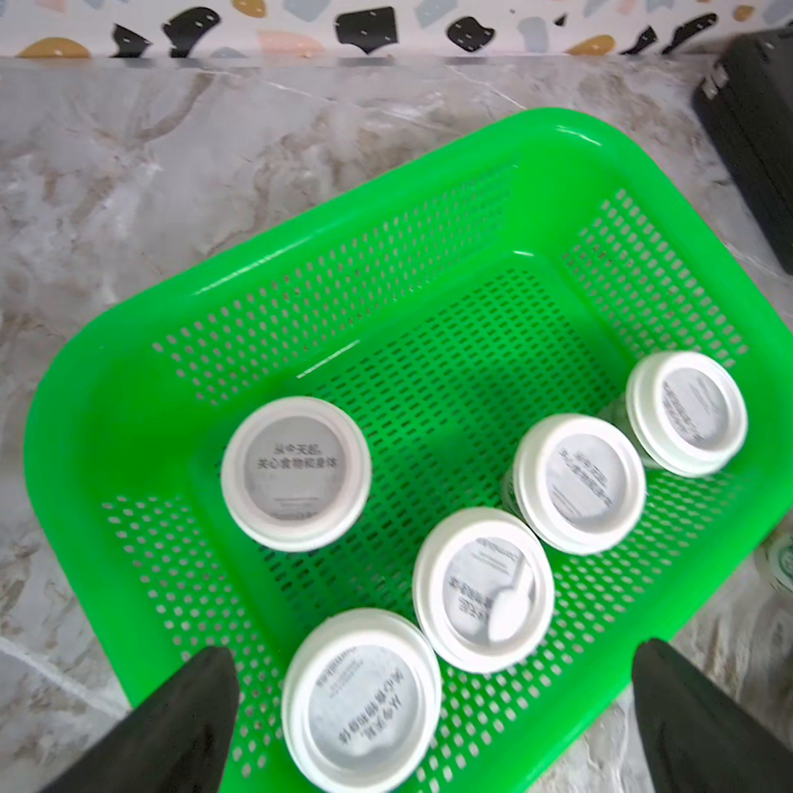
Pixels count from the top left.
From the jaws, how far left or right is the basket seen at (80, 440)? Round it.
16 cm to the left
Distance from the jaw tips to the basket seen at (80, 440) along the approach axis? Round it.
roughly 11 cm
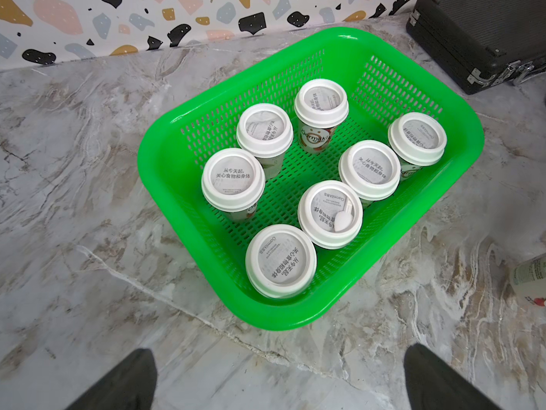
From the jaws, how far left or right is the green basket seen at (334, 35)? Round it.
8 cm to the right
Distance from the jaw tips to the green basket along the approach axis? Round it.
roughly 39 cm
